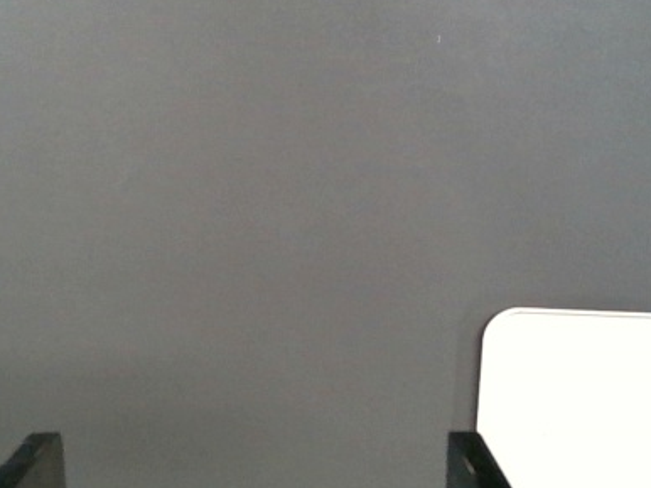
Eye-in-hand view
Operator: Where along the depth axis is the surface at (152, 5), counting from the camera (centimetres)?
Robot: about 57.7 cm
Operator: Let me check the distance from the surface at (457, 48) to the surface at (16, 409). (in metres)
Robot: about 0.548 m
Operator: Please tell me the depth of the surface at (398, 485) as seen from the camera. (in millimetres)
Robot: about 651 mm
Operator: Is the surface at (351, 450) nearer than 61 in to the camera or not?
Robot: yep
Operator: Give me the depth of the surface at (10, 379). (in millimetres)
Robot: about 627 mm
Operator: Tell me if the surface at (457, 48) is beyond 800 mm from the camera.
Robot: nope
